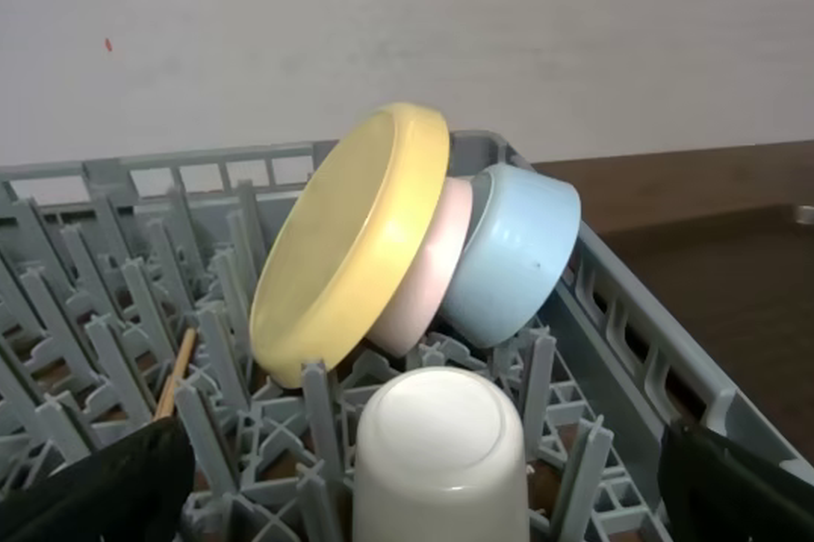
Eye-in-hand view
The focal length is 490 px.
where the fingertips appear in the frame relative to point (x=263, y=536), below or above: above
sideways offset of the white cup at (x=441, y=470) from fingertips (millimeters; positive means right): 8
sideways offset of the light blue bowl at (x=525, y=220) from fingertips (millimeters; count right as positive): 58
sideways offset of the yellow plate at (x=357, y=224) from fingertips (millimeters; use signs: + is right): -28
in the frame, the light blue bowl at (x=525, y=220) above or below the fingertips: above
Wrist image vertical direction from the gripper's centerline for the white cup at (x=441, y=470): down
